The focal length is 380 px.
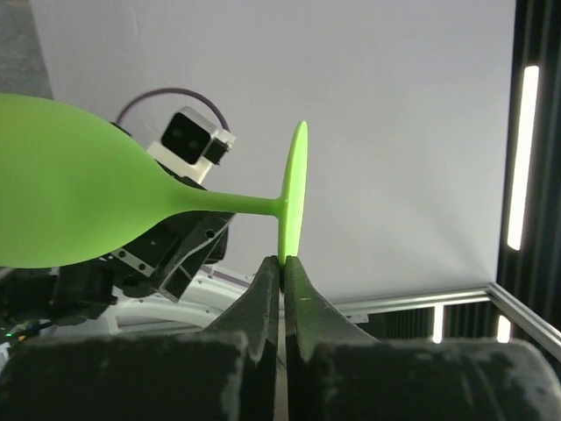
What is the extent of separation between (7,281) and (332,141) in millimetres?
614

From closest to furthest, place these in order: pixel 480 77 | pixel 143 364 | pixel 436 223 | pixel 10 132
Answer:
pixel 143 364
pixel 10 132
pixel 480 77
pixel 436 223

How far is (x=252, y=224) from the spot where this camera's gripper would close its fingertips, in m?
0.709

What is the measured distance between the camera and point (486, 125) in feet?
2.652

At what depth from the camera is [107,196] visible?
14.0 cm

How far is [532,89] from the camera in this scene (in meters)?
2.320

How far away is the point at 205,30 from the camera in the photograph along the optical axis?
736 millimetres

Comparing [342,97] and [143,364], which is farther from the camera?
[342,97]

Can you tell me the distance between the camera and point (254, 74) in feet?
2.502

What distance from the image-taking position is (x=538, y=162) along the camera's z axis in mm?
2297

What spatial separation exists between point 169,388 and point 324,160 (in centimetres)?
80.2

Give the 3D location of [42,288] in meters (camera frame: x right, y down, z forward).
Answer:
(-0.331, 0.108, 0.530)

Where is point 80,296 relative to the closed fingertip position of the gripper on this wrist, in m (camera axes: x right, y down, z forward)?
(-0.265, 0.093, 0.351)

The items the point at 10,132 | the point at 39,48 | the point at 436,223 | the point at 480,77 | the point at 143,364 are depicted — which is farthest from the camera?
the point at 436,223

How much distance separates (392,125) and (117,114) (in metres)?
0.570

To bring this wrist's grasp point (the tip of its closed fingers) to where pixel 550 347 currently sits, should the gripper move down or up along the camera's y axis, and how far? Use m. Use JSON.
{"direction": "down", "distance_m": 0.243}

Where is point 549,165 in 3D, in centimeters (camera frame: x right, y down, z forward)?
(161.1, -27.1, 221.3)

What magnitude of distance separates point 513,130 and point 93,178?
291.2 cm

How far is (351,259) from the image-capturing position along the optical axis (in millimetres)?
886

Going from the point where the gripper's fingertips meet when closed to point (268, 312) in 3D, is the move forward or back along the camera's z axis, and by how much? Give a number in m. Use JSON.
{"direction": "back", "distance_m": 0.063}

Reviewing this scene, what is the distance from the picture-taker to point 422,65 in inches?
30.26

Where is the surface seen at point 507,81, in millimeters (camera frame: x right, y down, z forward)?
(482, -274, 784)

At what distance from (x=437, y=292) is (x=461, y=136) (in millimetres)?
378

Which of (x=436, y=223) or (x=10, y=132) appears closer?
(x=10, y=132)

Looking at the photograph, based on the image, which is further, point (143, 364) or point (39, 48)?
point (39, 48)

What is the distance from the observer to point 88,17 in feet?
2.367

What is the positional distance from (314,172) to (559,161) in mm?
2032
